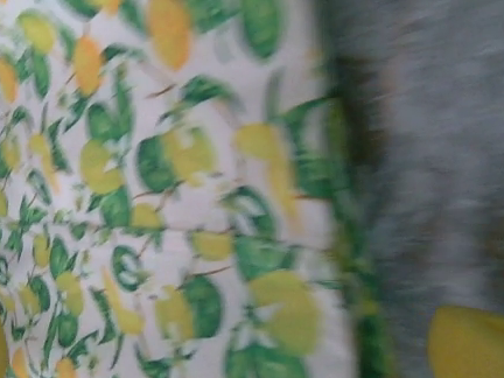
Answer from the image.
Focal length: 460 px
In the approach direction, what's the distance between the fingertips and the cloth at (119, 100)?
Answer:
About 9.1 cm.
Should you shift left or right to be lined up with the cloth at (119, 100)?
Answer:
Left.
